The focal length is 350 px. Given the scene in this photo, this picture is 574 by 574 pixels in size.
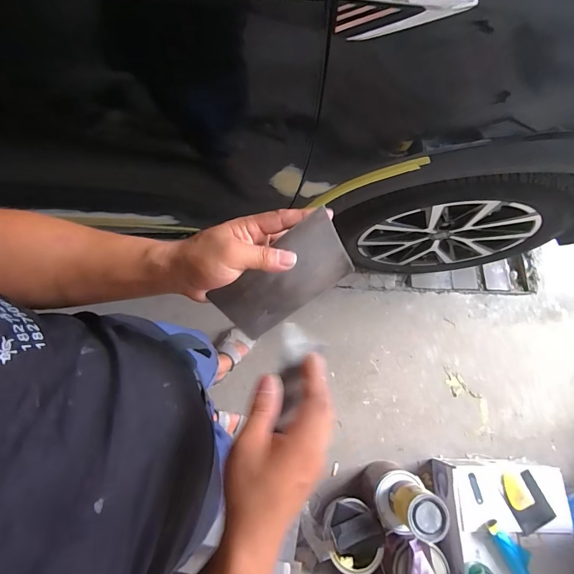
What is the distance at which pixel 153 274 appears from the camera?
31.5 cm

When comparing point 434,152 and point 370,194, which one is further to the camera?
point 370,194

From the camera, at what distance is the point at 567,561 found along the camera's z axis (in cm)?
102.2

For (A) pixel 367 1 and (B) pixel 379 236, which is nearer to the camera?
(A) pixel 367 1

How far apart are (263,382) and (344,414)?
3.460ft

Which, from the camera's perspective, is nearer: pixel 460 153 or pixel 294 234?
pixel 294 234

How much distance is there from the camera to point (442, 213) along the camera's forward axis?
3.065ft

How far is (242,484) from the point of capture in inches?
10.06

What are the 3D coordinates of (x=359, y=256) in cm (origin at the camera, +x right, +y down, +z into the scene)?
(26.4, -11.3, 126.3)

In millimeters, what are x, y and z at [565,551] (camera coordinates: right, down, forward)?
(795, 755, 1029)

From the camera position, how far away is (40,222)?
1.052ft

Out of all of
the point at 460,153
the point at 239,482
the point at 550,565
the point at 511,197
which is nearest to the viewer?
the point at 239,482

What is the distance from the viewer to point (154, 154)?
977 millimetres

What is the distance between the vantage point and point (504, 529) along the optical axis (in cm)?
103.1

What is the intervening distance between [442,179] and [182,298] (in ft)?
3.16

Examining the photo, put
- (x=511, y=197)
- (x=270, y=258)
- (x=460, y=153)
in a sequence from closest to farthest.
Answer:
1. (x=270, y=258)
2. (x=460, y=153)
3. (x=511, y=197)

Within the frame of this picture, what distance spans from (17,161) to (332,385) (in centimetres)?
120.2

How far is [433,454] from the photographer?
4.088 ft

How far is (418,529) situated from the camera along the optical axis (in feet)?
3.04

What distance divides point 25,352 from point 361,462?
48.21 inches

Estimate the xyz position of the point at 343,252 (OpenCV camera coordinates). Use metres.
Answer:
(0.053, -0.033, 0.329)

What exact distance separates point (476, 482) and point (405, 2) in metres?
1.24

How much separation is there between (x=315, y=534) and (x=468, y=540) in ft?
1.47
